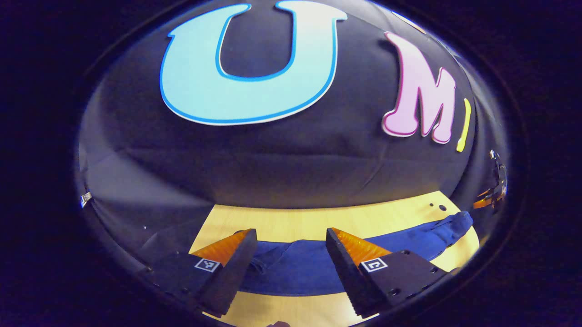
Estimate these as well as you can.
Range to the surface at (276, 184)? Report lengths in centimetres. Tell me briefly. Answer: Its depth is about 31.0 cm.
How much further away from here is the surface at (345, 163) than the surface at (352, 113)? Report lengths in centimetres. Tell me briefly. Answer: 7.7 cm behind.
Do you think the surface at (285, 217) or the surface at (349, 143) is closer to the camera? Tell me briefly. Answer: Pretty sure it's the surface at (349, 143).
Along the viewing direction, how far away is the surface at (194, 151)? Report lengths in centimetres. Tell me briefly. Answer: Around 24.2 cm.
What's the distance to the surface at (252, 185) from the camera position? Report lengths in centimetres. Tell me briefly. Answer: Looks like 31.1 cm.
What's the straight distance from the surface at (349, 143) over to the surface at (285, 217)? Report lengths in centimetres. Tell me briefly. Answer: Approximately 25.8 cm.
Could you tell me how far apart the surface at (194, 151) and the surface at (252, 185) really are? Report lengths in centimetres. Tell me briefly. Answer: Somewhere around 15.0 cm.
